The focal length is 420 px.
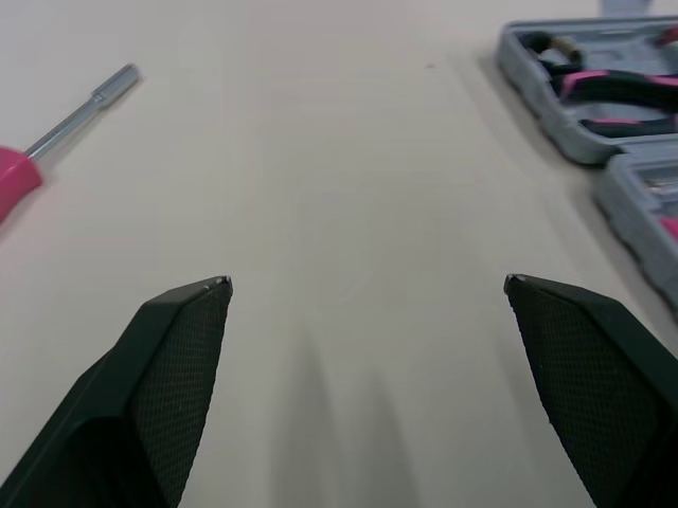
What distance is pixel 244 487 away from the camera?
12.2cm

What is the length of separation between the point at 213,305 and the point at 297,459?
0.068 m

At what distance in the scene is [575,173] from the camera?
205mm

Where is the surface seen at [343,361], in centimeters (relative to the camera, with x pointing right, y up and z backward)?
(0.4, -3.8, -14.9)

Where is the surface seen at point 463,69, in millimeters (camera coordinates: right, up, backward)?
(82, 115, -254)

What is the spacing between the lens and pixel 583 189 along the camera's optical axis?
199mm

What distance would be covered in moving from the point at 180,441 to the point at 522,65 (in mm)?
264

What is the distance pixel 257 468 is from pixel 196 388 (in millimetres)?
63

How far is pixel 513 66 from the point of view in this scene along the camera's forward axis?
0.249 metres

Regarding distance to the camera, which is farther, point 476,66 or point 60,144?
point 476,66

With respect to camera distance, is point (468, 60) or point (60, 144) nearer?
point (60, 144)

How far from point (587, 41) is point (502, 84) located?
7.3cm

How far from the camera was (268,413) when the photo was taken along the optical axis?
136 millimetres

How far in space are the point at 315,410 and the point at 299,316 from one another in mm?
34

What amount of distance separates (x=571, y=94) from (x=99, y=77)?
0.267 metres

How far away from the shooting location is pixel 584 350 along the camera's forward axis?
0.234ft

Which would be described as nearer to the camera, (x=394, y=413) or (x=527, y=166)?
(x=394, y=413)

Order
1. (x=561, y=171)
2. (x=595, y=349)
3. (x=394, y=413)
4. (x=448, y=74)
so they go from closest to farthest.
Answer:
(x=595, y=349)
(x=394, y=413)
(x=561, y=171)
(x=448, y=74)

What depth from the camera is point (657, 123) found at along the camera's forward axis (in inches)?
8.19

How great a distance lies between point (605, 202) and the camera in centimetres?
19.5

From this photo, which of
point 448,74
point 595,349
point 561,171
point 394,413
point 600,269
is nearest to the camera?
point 595,349

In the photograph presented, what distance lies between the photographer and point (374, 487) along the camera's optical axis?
0.127 metres

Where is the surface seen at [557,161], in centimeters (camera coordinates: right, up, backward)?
(11.7, 4.8, -21.0)
